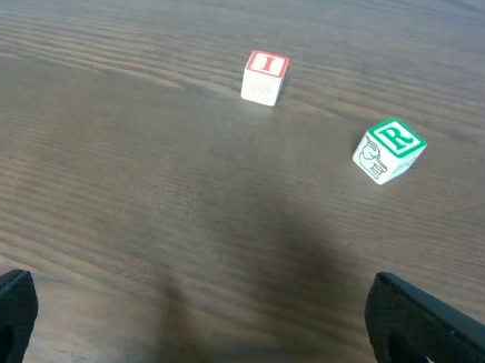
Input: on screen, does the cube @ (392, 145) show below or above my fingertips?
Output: above
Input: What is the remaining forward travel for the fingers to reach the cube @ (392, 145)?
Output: 15.1 centimeters
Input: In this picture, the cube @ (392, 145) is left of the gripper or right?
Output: right
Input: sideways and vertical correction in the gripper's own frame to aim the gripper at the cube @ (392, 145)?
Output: right 13.0 centimeters and down 2.3 centimeters
